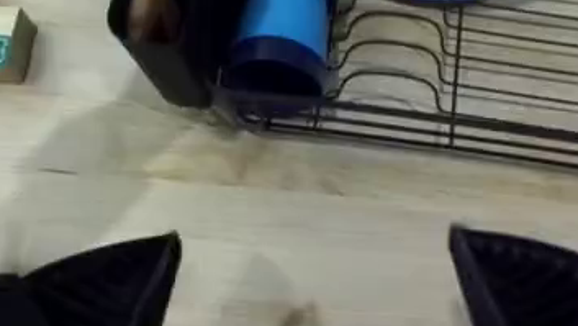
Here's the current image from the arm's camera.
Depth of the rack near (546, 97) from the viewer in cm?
49.9 centimeters from the camera.
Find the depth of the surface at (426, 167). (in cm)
It's about 48.3 centimeters away.
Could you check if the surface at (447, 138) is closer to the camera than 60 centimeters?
Yes
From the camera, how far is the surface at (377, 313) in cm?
I'd say 44.3 centimeters.
